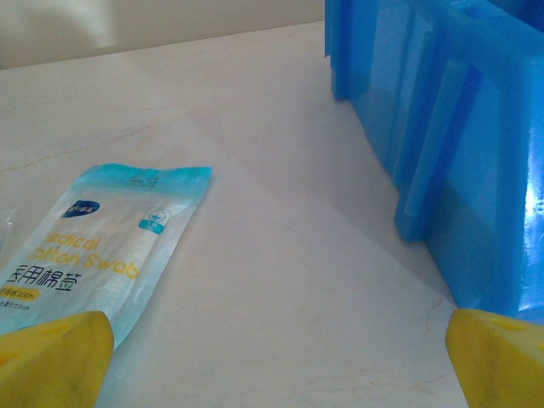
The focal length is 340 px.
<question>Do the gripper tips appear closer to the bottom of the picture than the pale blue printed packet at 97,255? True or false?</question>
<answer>True.</answer>
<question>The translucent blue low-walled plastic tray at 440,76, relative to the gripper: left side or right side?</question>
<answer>Right.</answer>
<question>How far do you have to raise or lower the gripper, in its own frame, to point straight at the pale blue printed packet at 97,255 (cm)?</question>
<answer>Down by 2.9 centimeters.</answer>
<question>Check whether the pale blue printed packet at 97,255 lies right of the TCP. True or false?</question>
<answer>False.</answer>
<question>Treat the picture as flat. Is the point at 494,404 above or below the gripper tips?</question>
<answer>Below.</answer>
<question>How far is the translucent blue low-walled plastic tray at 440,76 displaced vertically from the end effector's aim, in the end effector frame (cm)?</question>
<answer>Up by 6.2 centimeters.</answer>
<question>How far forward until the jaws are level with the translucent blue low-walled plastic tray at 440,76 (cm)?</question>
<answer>4.8 centimeters.</answer>
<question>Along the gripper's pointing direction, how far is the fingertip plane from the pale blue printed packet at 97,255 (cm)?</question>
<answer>7.6 centimeters.</answer>
